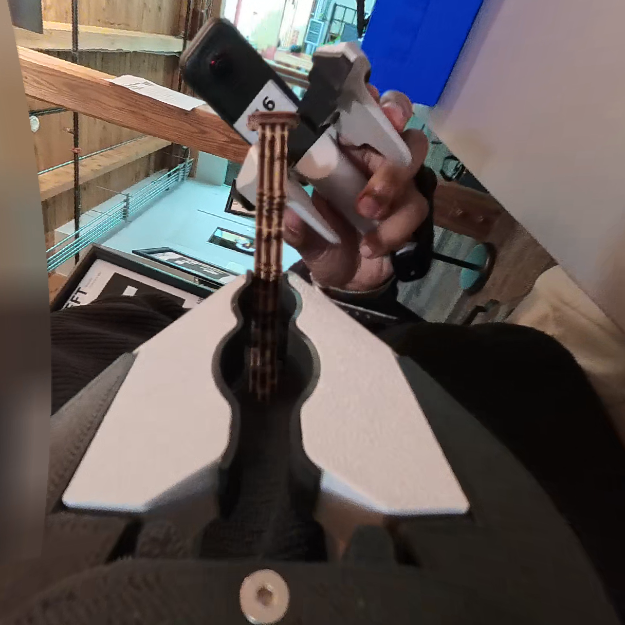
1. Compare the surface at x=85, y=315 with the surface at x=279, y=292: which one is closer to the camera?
It's the surface at x=279, y=292.
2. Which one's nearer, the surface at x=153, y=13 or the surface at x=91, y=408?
The surface at x=91, y=408, by the look of it.
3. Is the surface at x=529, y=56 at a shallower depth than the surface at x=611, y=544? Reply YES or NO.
NO
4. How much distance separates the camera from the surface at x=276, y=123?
Roughly 122 mm from the viewpoint.
